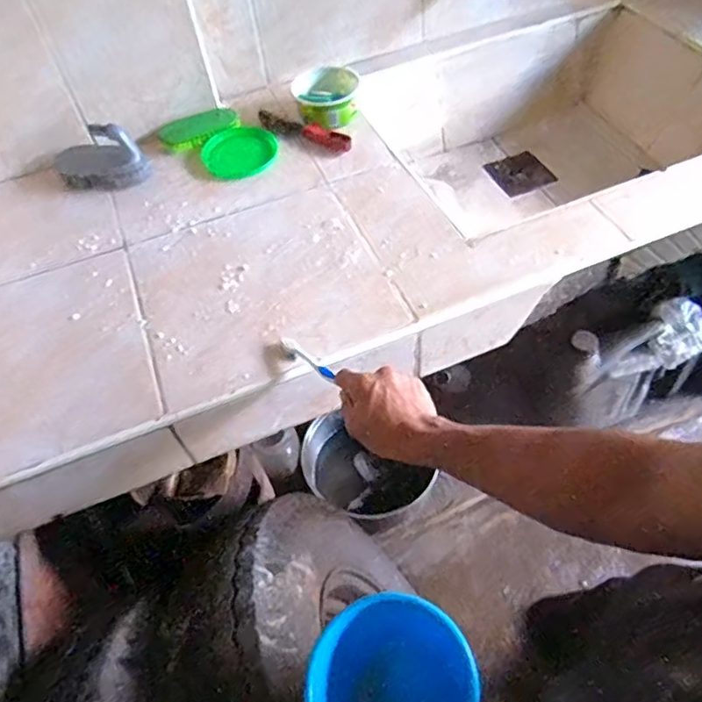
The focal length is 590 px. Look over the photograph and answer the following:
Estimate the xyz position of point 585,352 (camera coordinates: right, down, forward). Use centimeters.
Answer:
(49.0, 0.3, 121.9)

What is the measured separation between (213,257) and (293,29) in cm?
50.8

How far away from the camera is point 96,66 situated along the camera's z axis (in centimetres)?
90.1

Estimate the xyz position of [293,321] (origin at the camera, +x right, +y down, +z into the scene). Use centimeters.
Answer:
(-6.9, -3.6, 71.4)

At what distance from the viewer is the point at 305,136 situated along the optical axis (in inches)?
37.82

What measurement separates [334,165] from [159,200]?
27.4 centimetres

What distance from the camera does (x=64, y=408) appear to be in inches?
27.03

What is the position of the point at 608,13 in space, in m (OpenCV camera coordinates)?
(0.525, -0.687, 1.184)

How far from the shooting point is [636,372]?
1274 mm

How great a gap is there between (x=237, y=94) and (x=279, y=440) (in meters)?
0.687

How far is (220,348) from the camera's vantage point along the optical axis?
70.6cm

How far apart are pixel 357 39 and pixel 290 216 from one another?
48.2 cm

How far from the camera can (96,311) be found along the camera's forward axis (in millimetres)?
765

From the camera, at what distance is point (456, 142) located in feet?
3.914

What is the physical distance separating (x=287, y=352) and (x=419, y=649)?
0.339 m

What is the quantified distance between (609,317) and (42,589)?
3.780ft

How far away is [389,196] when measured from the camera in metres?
0.859

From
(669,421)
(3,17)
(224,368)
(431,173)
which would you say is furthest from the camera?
(669,421)

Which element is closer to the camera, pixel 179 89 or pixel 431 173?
pixel 179 89

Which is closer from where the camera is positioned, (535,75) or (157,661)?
(157,661)

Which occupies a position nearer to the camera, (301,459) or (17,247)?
(17,247)

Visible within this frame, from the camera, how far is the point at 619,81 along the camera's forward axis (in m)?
1.245

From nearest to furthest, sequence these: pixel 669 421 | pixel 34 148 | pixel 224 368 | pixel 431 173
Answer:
1. pixel 224 368
2. pixel 34 148
3. pixel 431 173
4. pixel 669 421
